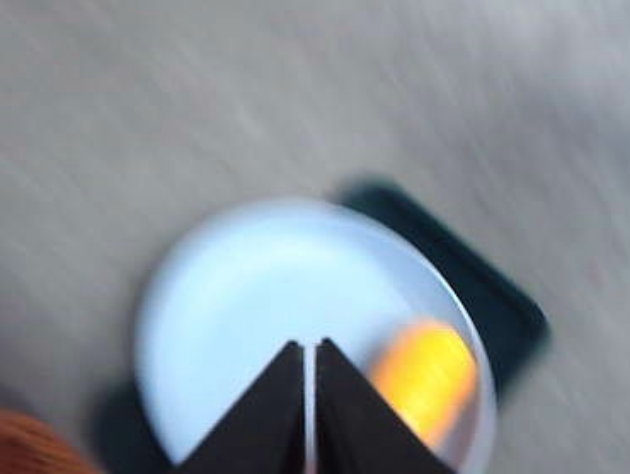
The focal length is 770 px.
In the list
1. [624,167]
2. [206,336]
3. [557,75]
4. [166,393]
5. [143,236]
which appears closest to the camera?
[166,393]

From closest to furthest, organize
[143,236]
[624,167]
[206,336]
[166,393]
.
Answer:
[166,393] < [206,336] < [143,236] < [624,167]

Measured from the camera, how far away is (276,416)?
0.10 m

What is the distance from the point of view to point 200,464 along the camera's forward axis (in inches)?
3.40

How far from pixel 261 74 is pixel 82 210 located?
0.18 meters

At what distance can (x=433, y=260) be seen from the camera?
52.9cm

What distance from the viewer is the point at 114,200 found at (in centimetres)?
51.1

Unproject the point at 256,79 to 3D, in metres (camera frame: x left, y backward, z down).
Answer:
(0.046, -0.592, -0.122)

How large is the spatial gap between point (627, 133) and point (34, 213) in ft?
1.52

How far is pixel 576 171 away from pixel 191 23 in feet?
1.07

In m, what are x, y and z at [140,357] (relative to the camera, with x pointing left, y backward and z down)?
(0.099, -0.447, 0.068)

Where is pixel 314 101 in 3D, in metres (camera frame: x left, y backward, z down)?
(0.001, -0.591, -0.105)

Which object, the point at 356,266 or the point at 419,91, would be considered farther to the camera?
the point at 419,91

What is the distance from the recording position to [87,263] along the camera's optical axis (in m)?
0.48

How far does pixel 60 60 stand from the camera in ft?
1.85

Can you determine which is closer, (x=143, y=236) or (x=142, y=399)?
(x=142, y=399)

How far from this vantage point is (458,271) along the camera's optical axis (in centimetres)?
52.8

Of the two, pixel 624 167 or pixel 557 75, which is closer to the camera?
pixel 624 167

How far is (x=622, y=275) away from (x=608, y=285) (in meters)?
0.02

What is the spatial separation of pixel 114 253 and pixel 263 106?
165 millimetres

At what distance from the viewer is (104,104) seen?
21.71 inches

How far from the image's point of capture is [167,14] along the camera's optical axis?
610mm

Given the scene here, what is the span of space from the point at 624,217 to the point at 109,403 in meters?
0.39
